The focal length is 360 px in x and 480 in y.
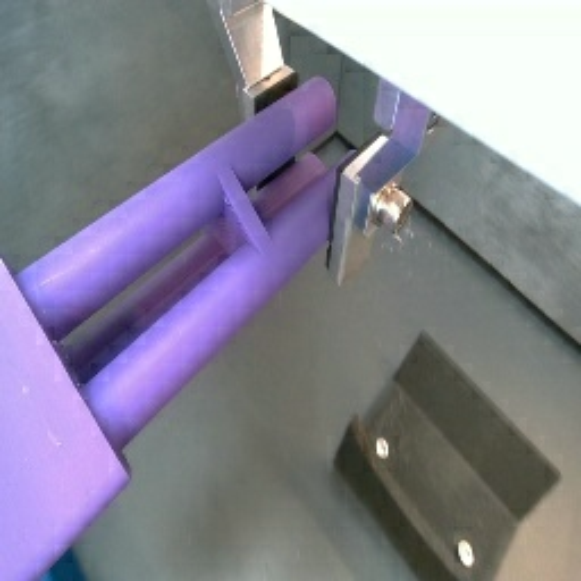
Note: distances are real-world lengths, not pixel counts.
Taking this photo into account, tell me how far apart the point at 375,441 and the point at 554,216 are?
0.238 meters

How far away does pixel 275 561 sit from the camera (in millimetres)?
253

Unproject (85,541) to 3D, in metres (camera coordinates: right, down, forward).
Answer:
(-0.144, 0.135, 0.255)

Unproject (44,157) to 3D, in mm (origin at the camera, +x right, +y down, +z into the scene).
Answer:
(-199, -84, 292)

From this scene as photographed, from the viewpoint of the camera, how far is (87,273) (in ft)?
0.312

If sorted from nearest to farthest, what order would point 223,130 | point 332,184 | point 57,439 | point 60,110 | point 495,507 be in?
point 57,439
point 332,184
point 495,507
point 60,110
point 223,130

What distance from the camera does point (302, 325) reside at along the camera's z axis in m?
0.336

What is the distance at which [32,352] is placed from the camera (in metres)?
0.085

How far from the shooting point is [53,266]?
3.63 inches

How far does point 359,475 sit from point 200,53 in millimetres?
321

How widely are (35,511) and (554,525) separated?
33.7cm

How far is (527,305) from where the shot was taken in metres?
0.352

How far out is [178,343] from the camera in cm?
10.2

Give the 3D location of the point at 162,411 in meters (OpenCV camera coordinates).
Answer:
(-0.102, 0.075, 0.298)

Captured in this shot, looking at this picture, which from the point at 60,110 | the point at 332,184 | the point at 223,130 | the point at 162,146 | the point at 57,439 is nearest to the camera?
the point at 57,439

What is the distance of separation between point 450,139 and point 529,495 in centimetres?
26.3

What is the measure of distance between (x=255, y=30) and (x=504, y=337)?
0.319m

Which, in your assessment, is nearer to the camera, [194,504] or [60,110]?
[194,504]

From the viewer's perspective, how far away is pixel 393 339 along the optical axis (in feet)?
1.090

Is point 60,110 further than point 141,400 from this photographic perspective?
Yes

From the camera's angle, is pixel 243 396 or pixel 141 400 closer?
pixel 141 400

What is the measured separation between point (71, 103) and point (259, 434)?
263mm

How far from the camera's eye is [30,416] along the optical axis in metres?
0.082
